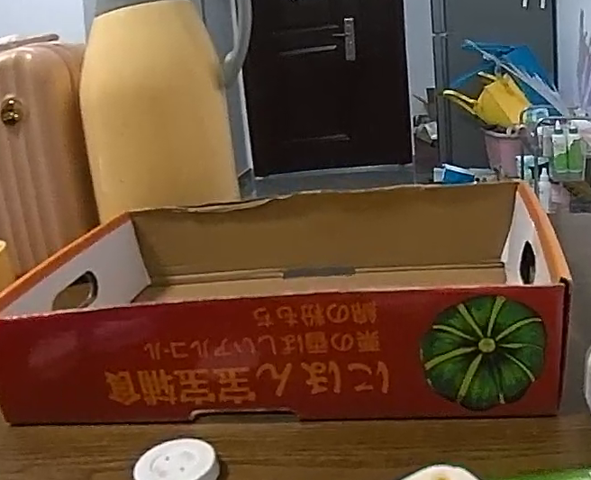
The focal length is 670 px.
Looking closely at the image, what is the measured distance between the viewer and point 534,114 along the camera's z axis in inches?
90.77

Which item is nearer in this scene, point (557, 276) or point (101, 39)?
point (557, 276)

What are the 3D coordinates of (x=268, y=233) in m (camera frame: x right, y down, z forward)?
(-0.022, -0.006, 0.554)

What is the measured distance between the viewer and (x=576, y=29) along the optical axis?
2426mm

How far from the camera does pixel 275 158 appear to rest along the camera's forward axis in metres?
5.068

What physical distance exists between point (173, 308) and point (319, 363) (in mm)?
77

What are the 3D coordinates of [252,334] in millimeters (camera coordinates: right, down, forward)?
(-21, 45, 324)

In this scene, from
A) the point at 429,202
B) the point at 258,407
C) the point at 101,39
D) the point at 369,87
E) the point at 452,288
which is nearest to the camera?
the point at 452,288

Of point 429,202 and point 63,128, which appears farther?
point 63,128

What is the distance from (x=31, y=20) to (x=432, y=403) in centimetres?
300.6

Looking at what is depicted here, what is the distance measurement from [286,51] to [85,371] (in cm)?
471.0

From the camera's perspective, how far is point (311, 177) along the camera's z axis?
491.1 centimetres

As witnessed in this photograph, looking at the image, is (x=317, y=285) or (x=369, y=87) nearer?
(x=317, y=285)

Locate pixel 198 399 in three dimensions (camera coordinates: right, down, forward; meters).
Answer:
(-0.052, 0.082, 0.345)

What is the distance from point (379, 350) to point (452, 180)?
2789mm

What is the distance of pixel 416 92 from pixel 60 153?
434.0 cm

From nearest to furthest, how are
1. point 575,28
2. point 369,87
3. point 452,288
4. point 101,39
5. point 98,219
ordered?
point 452,288, point 101,39, point 98,219, point 575,28, point 369,87

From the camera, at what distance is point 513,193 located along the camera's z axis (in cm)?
49.9

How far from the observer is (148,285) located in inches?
23.01

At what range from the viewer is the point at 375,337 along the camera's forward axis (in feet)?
1.022

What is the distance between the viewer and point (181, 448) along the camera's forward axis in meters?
0.314

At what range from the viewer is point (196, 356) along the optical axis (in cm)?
33.5

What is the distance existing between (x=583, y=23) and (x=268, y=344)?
7.963 feet
